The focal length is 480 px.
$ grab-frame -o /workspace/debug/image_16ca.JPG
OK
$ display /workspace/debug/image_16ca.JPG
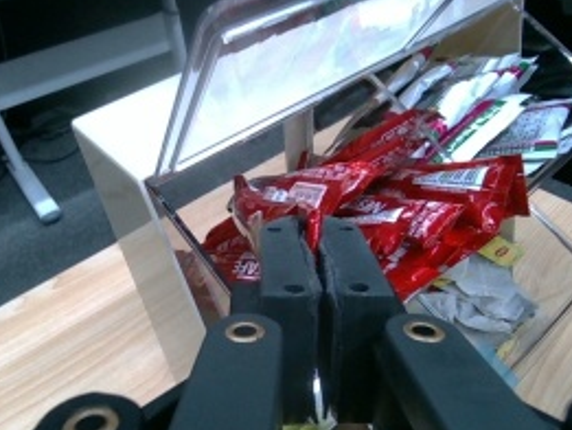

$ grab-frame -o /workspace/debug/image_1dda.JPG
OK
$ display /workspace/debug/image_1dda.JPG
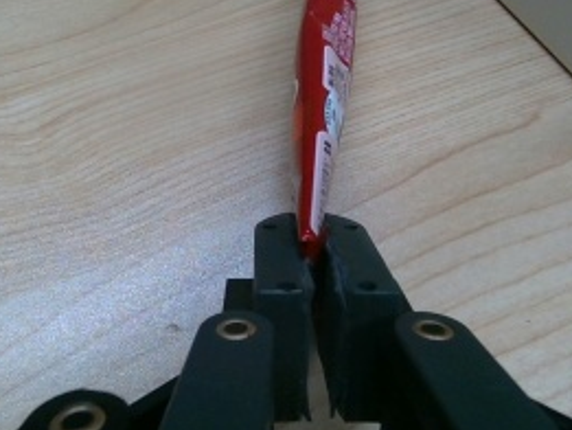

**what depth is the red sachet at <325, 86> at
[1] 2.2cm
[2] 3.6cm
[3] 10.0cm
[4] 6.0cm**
3

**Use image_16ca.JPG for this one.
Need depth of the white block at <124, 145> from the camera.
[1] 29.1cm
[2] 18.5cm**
2

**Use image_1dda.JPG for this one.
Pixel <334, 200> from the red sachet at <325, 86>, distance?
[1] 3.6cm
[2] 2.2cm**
1

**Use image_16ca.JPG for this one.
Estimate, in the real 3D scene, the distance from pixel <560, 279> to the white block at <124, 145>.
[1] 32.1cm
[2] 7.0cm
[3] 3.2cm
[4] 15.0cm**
1

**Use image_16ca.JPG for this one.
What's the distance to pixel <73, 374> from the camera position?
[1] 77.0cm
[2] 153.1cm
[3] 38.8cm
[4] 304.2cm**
3

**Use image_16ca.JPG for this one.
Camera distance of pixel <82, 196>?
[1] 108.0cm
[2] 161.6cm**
2

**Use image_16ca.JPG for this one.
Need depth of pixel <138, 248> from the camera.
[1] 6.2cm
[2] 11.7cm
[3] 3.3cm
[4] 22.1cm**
4

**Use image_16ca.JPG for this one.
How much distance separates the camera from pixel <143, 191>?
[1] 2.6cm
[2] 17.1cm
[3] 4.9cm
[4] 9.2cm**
2

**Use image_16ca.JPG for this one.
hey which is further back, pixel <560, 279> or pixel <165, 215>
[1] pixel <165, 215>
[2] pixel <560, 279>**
2

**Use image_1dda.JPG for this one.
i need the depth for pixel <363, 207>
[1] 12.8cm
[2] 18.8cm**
1

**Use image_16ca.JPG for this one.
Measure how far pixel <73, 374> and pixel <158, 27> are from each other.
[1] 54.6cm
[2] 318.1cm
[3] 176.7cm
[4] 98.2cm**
3

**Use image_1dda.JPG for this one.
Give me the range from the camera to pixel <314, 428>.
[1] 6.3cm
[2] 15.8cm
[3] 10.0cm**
3

